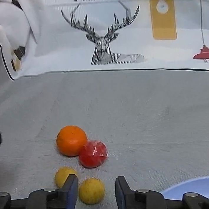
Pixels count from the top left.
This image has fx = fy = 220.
> Teleop here, how wide is the red fruit at pixel <93, 153> so I can set the jaws in centimeters? Return JSON.
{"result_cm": 2.8}
> I'd like the distance from the camera to the yellow fruit at pixel <91, 191>. Answer in centimeters. Return JSON.
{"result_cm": 21.6}
> Order the red fruit at pixel <93, 153> and the grey cloth at pixel <187, 114> by distance to the camera: which is closest? Return JSON.
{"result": "red fruit"}
